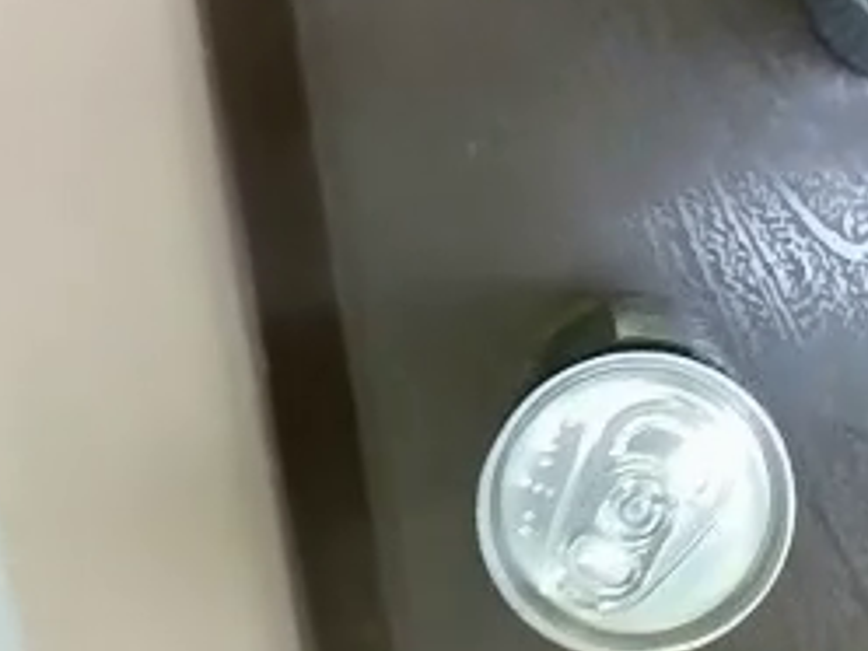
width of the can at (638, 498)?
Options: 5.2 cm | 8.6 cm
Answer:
5.2 cm
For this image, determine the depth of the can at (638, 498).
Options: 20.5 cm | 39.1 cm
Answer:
20.5 cm
